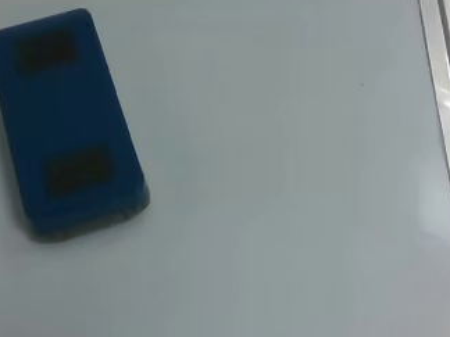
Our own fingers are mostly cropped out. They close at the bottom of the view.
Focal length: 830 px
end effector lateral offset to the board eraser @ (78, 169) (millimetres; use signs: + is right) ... -46
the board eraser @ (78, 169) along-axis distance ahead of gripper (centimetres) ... 24.3
